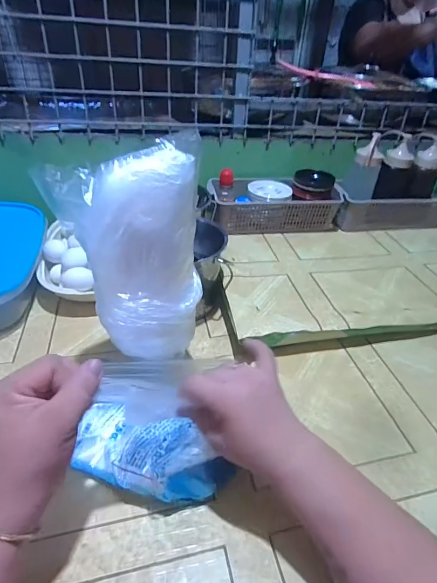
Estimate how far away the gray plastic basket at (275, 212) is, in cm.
82.2
